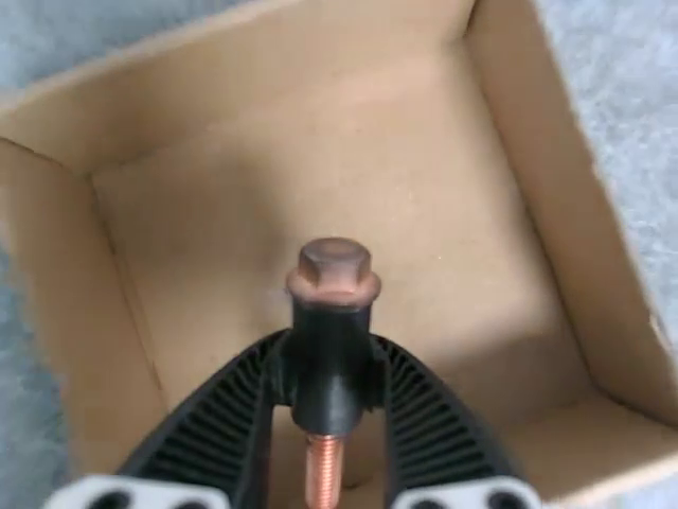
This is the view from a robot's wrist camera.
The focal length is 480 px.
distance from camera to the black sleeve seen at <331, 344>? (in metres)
0.107m
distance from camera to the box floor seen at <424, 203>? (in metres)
0.179m
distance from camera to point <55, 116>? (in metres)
0.146m
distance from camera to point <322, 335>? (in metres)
0.107m
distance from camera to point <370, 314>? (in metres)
0.112m
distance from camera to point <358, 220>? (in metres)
0.180m
